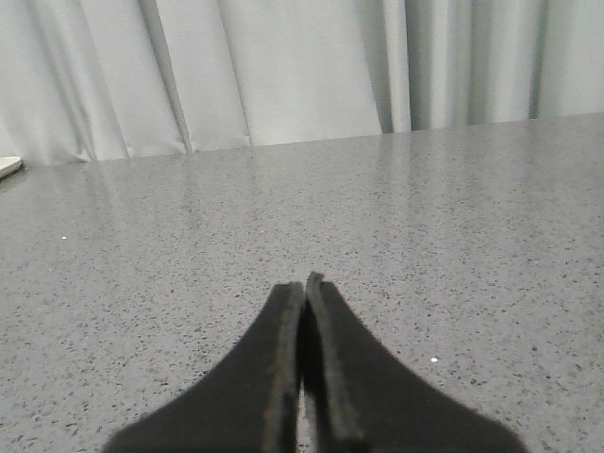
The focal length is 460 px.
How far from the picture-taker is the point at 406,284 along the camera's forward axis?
29.6cm

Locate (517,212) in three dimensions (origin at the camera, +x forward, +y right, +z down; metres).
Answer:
(0.381, 0.176, 0.006)

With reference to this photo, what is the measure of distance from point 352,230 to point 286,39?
0.359 m

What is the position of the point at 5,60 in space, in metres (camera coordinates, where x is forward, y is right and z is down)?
(0.632, -0.404, -0.196)

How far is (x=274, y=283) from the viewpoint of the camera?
12.39 inches

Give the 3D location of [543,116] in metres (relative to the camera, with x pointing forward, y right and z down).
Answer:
(0.710, 0.365, -0.135)

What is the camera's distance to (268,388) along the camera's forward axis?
0.232 ft

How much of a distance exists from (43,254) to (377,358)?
39.3 cm

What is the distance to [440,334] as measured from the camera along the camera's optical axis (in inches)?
9.77

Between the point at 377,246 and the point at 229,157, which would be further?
the point at 229,157

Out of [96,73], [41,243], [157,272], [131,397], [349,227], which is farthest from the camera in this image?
[96,73]

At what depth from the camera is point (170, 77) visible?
63.9 cm

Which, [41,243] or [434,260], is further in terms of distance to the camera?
[41,243]

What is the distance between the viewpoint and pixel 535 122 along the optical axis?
655 mm

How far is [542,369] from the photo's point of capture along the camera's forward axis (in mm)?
218

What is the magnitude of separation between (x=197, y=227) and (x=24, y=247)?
0.504 ft

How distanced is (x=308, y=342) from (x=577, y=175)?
1.433ft

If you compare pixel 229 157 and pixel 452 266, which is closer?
pixel 452 266

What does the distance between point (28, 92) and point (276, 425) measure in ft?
2.369

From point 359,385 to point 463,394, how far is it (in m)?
0.162

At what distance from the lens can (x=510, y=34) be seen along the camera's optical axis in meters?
0.643

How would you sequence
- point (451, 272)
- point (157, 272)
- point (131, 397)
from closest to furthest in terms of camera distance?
point (131, 397) → point (451, 272) → point (157, 272)

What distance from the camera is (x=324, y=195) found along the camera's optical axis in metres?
0.464
